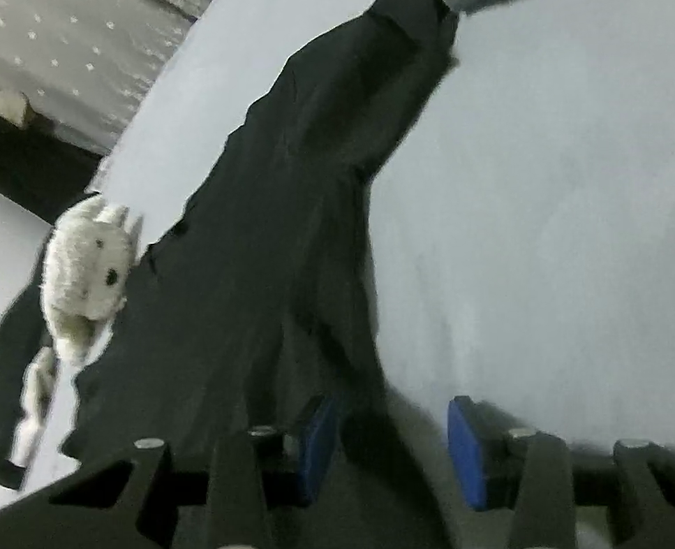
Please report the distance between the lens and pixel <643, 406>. 11.3 cm
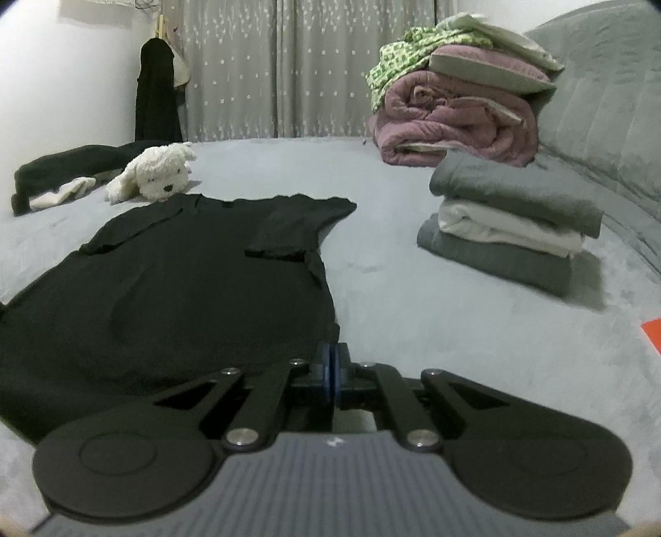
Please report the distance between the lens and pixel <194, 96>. 214.2 cm
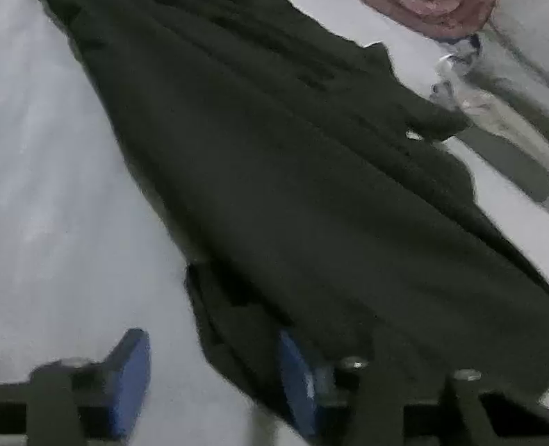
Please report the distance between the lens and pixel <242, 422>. 16.5 cm
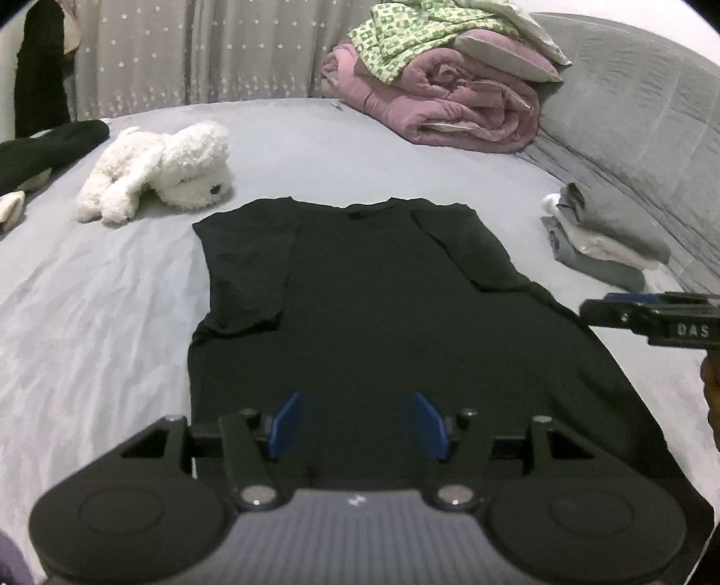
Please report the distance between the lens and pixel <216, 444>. 8.9 cm
